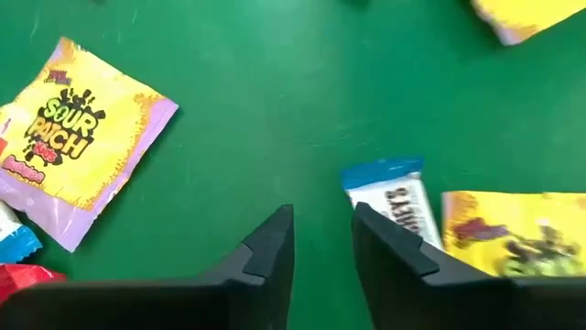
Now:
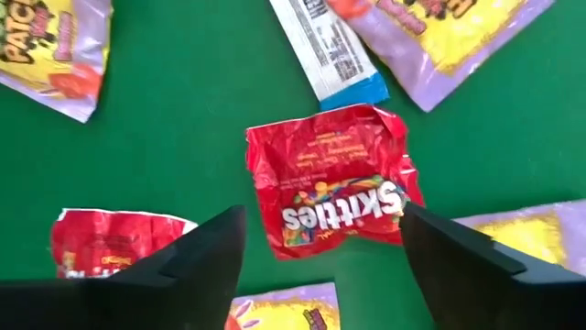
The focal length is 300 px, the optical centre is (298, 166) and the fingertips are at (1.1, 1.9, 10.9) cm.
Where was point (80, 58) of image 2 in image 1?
out of view
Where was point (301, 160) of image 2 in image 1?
out of view
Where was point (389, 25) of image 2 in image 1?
[15, 182]
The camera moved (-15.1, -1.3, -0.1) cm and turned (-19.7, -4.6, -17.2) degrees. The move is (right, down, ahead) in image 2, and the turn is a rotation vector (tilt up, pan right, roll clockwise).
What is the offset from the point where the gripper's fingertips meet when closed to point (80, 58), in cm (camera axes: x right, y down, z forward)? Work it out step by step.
Same point in image 1: out of view, so can't triangulate
Depth ≈ 15.4 cm
Right of the camera ≈ -11.4 cm
Down from the camera ≈ -5.6 cm
From the fingertips = (right, down, depth) - fingertips = (-11.4, -5.6, 15.4) - (1.1, 1.9, 10.9) = (-12.5, -7.5, 4.5) cm
Between the fingers? no
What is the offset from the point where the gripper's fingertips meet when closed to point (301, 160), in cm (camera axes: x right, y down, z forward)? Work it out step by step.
Same point in image 1: out of view, so can't triangulate
Depth ≈ 14.3 cm
Right of the camera = (x - centre x) · depth / focal length = (301 - 298) · 14.3 / 300 = 0.1 cm
Down from the camera = (y - centre y) · depth / focal length = (160 - 166) · 14.3 / 300 = -0.3 cm
From the fingertips = (right, down, depth) - fingertips = (0.1, -0.3, 14.3) - (1.1, 1.9, 10.9) = (-1.0, -2.2, 3.4) cm
Between the fingers? no
